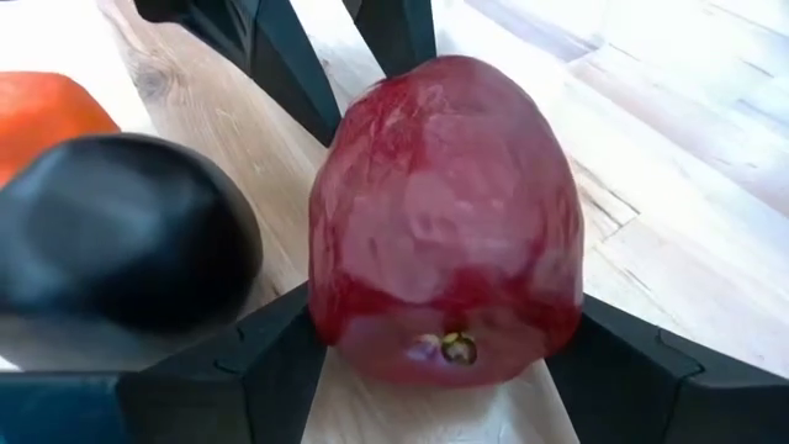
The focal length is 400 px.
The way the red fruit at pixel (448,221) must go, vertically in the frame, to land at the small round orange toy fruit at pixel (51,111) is up.
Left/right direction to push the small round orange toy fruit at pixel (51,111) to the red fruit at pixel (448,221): right.
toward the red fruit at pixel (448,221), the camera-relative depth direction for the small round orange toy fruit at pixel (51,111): closer
